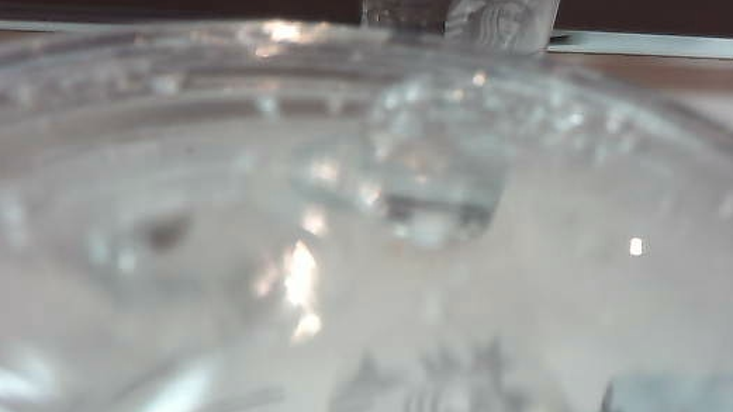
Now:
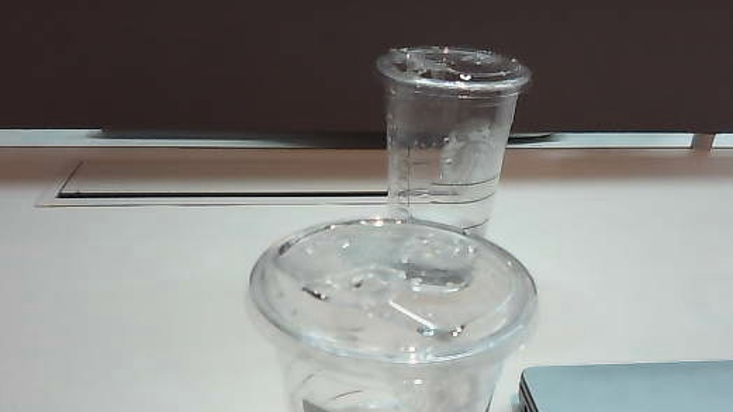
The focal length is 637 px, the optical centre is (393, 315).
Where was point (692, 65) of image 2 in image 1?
out of view
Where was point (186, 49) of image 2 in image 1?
out of view
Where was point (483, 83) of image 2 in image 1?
out of view
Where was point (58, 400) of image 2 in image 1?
out of view
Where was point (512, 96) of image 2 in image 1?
out of view
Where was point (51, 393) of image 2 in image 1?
out of view
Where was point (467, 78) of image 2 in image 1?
out of view
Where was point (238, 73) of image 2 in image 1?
out of view
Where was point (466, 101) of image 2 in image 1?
out of view
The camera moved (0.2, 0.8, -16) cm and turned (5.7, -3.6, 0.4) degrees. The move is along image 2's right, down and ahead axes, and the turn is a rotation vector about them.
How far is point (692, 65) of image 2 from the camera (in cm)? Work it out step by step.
Match in image 1: out of view, so can't triangulate
Depth ~ 70.0 cm
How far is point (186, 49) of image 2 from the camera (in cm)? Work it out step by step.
Match in image 1: out of view, so can't triangulate
Depth ~ 62.3 cm
